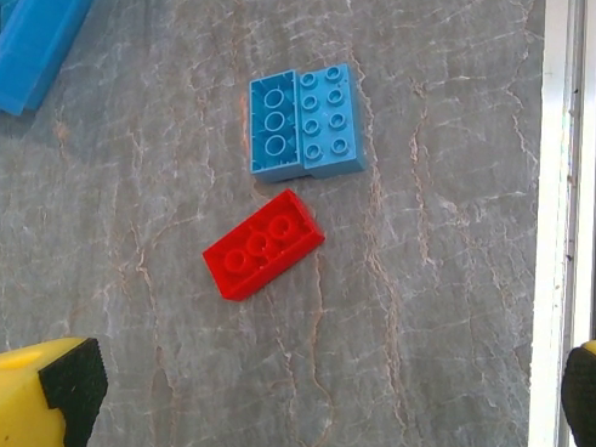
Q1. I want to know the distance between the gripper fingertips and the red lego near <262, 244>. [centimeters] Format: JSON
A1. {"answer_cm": 18.4}

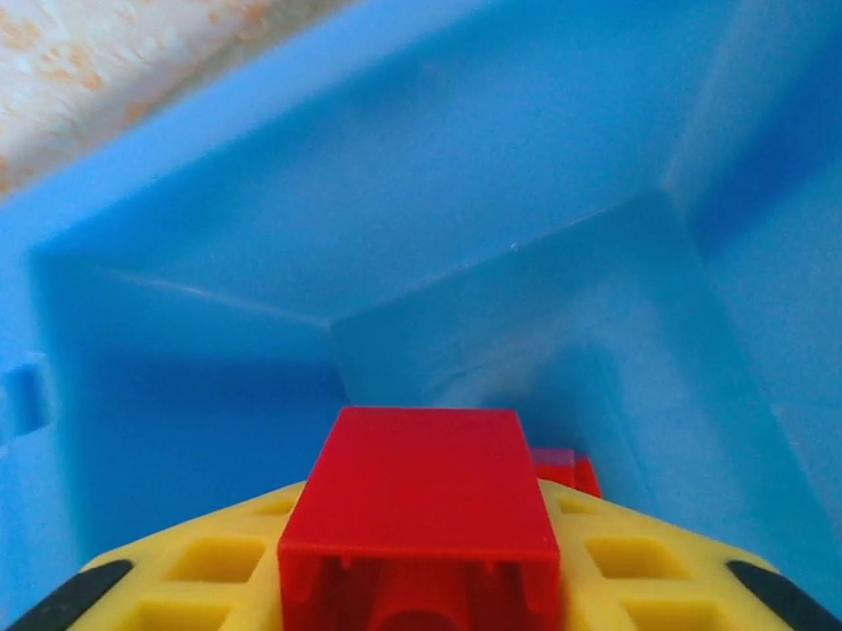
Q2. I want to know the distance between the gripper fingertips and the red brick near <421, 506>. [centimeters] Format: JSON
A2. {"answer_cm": 2.7}

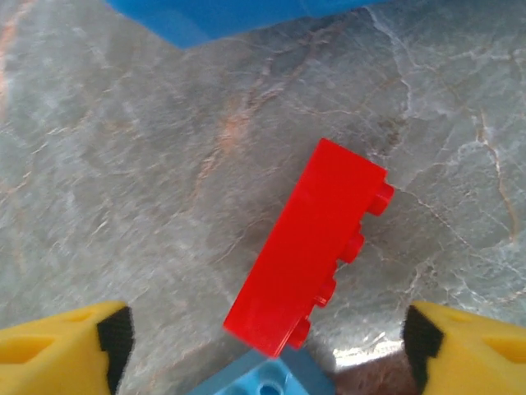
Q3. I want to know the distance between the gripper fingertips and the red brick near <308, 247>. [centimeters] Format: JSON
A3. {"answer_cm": 2.5}

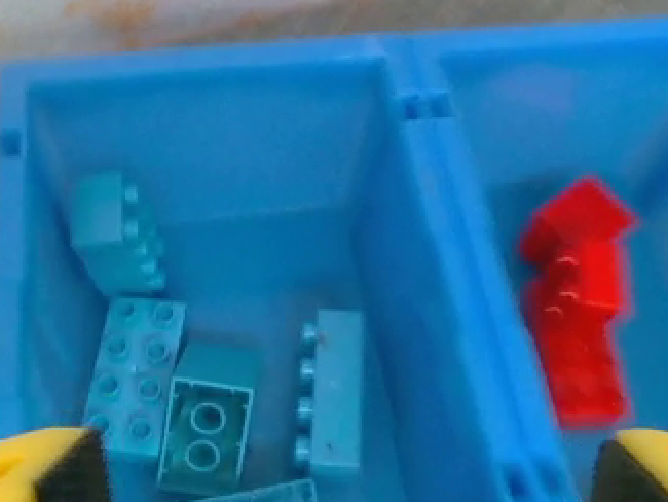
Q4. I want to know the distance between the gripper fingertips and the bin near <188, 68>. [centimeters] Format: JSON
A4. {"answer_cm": 22.2}

